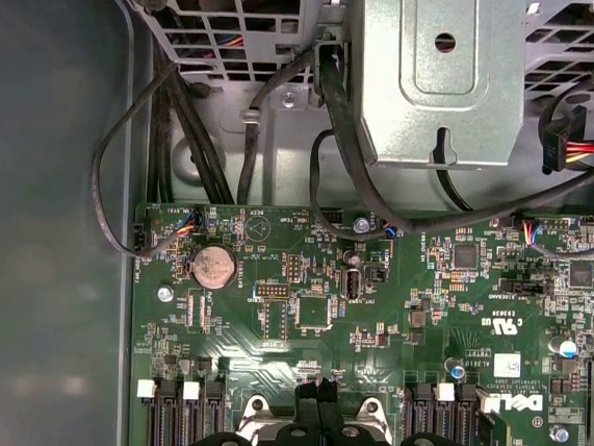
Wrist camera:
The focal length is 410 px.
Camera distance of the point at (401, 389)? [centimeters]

20.2 cm.

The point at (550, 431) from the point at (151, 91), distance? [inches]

9.9 in.

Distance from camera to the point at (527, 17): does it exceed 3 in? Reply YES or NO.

YES.

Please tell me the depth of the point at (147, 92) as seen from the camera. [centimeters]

18.1 cm.

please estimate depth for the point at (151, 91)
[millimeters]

183 mm.

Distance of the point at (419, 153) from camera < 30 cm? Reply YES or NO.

YES.

